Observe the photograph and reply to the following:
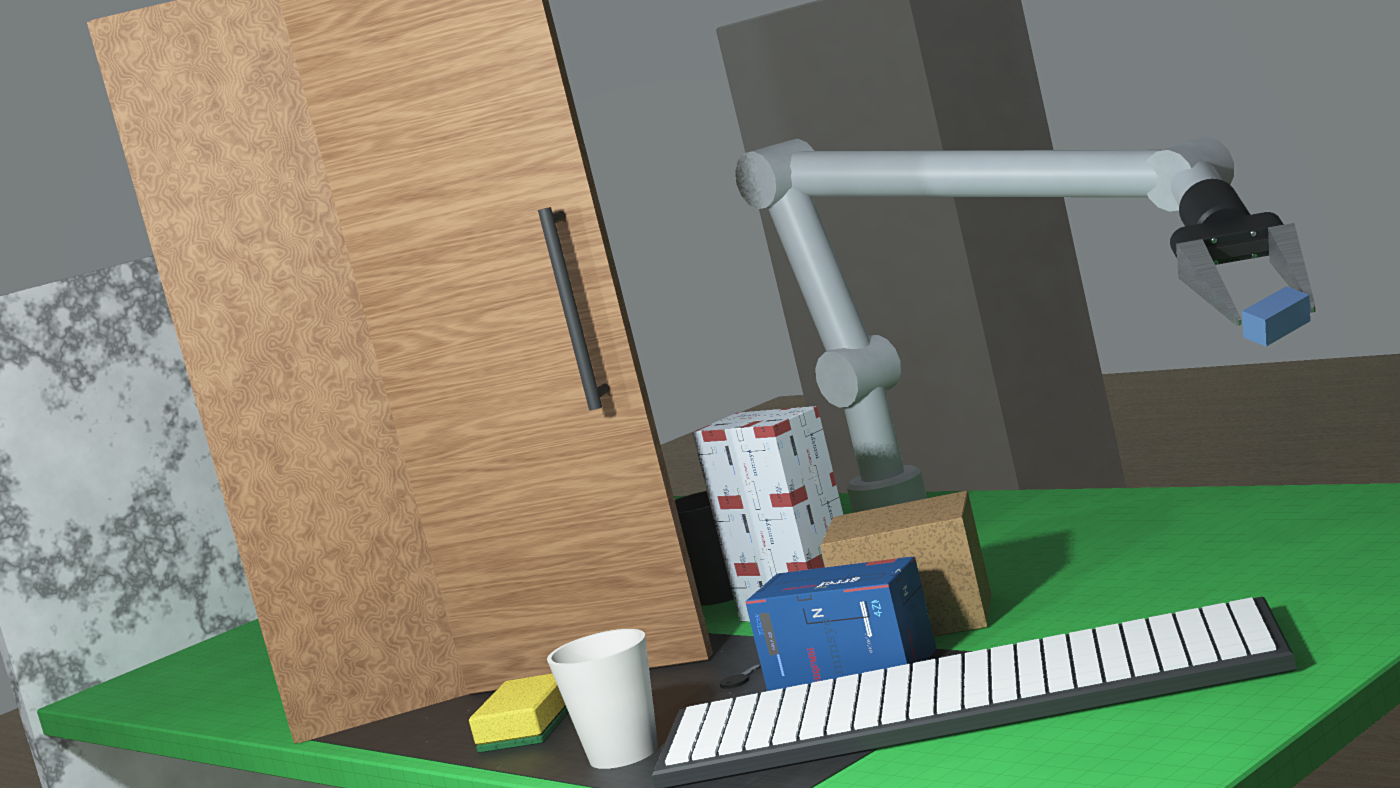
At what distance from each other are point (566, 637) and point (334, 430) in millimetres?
261

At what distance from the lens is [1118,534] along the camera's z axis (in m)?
1.743

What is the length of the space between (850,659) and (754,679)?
0.363 feet

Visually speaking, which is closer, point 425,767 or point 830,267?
point 425,767

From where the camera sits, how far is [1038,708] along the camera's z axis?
1341mm

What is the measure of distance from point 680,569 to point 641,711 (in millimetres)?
213

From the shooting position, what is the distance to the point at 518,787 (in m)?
1.476

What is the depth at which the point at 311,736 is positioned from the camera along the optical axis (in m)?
1.724

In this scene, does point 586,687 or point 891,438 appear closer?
point 586,687

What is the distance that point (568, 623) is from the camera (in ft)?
5.548

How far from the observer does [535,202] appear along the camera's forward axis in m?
1.617

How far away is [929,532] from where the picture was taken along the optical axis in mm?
1563

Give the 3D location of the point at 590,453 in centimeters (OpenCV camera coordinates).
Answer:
(-8.9, 4.9, 165.1)

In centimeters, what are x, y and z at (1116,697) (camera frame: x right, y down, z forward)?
(27.4, 20.0, 133.3)

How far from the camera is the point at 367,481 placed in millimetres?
1709

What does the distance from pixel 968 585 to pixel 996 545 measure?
246 millimetres

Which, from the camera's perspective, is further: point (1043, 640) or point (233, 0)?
point (233, 0)
